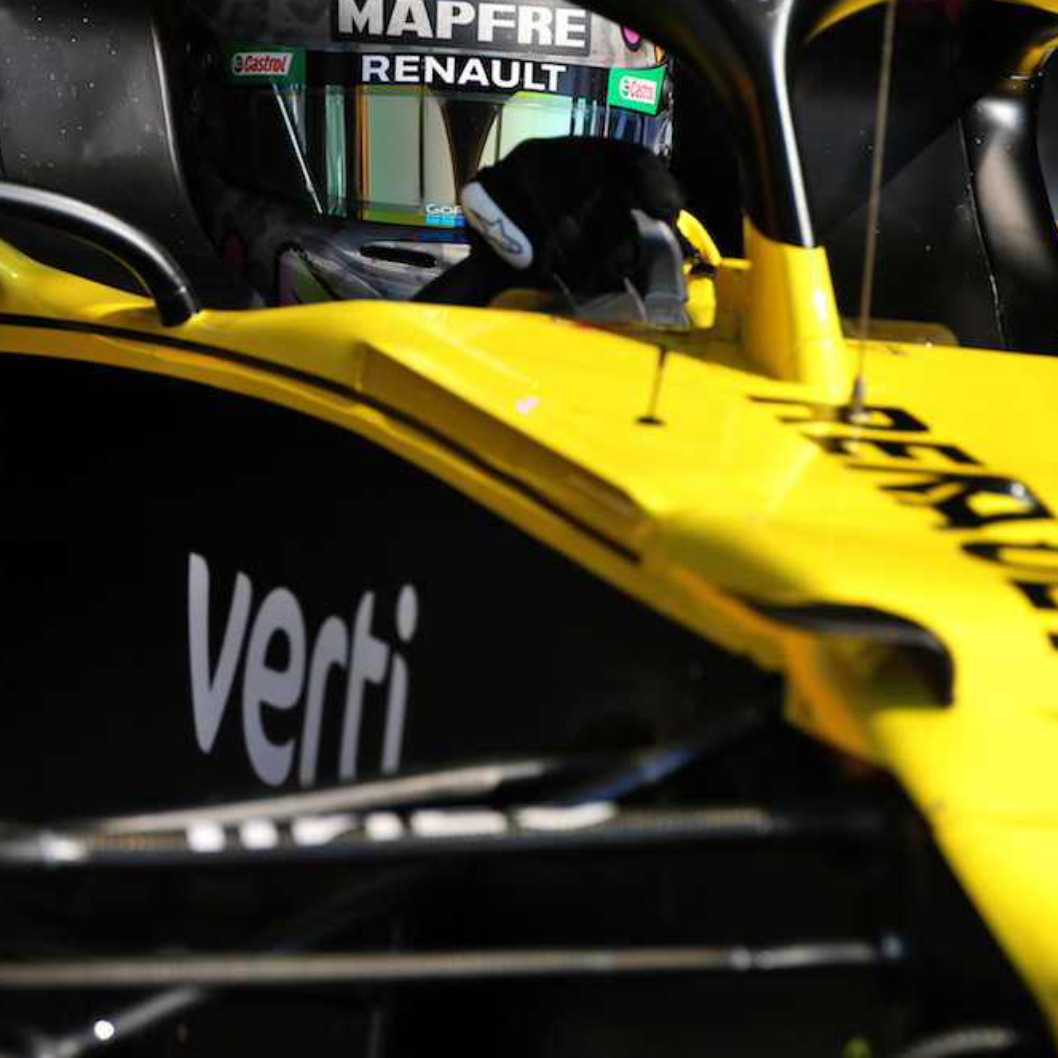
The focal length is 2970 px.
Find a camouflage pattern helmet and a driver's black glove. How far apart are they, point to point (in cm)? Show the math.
Camouflage pattern helmet: at (388, 94), depth ≈ 180.9 cm
Driver's black glove: at (568, 213), depth ≈ 154.9 cm
Difference in the image plane ≈ 12.8 cm
Depth difference = 180.9 − 154.9 = 26.0 cm
Distance = √(difference in the image plane² + depth difference²) = √(12.8² + 26.0²) = 29.0 cm
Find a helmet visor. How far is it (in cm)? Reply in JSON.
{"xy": [426, 126], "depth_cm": 181.1}
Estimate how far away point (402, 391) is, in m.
1.38
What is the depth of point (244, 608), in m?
1.45
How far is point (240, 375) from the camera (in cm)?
147.5
